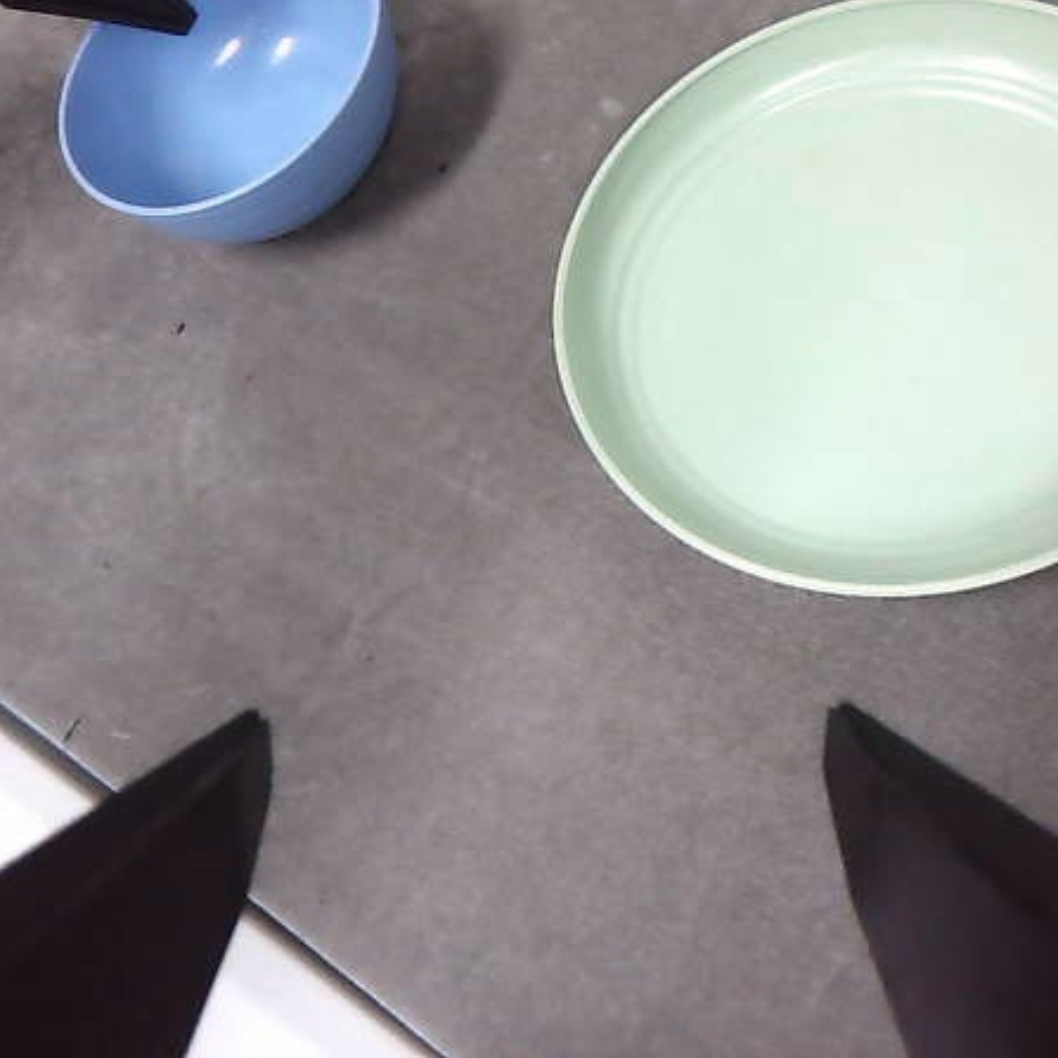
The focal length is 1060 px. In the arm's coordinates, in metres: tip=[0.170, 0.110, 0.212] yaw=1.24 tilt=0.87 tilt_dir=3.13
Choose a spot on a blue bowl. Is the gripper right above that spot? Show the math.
Blue bowl: pixel (221, 133)
Where the gripper would land: (794, 885)
Error right in the image: about -0.205 m
Error up in the image: about 0.298 m
Image right, in the arm's axes = (cos(yaw), sin(yaw)) = (cos(1.24), sin(1.24)) = (0.325, 0.946)
Image up, in the arm's axes = (-sin(yaw), cos(yaw)) = (-0.946, 0.325)
Move = error right * image right + error up * image up = -0.205 * (0.325, 0.946) + 0.298 * (-0.946, 0.325) = (-0.349, -0.097) m
Goal = tip + move = (0.170, 0.110) + (-0.349, -0.097) = (-0.179, 0.013) m
Length of the move = sqrt((-0.349)^2 + (-0.097)^2) = 0.362 m
Lined up (within 0.02 m)? 0.362 >= 0.02, so no
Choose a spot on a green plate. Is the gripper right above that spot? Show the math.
Green plate: pixel (914, 289)
Where the gripper would land: (794, 885)
Error right in the image: about 0.054 m
Error up in the image: about 0.172 m
Image right, in the arm's axes = (cos(yaw), sin(yaw)) = (cos(1.24), sin(1.24)) = (0.325, 0.946)
Image up, in the arm's axes = (-sin(yaw), cos(yaw)) = (-0.946, 0.325)
Move = error right * image right + error up * image up = 0.054 * (0.325, 0.946) + 0.172 * (-0.946, 0.325) = (-0.145, 0.107) m
Goal = tip + move = (0.170, 0.110) + (-0.145, 0.107) = (0.025, 0.217) m
Length of the move = sqrt((-0.145)^2 + 0.107^2) = 0.180 m
Lined up (within 0.02 m)? 0.180 >= 0.02, so no
